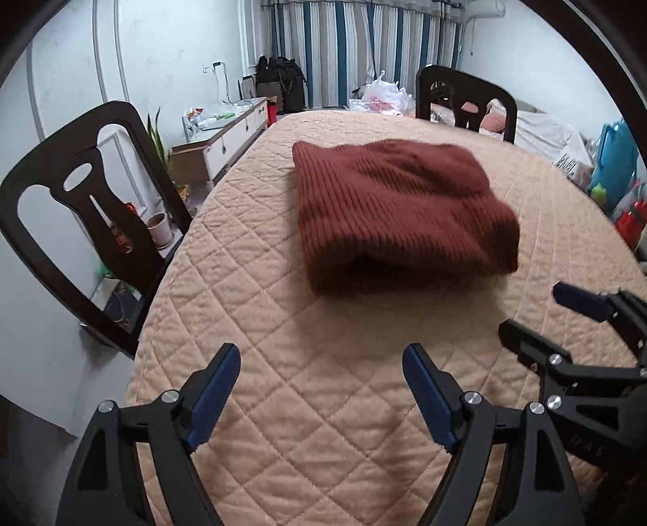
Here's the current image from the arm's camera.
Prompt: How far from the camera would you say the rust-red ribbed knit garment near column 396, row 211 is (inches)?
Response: ~5.9 inches

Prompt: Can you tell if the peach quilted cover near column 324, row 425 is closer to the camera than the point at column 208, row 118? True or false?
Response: True

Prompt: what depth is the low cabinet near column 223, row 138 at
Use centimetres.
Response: ~153.7 centimetres

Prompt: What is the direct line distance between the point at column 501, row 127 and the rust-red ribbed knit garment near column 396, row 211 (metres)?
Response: ~2.925 metres

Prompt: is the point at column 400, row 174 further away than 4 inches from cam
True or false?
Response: True

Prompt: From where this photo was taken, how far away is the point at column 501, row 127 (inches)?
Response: ~68.7 inches

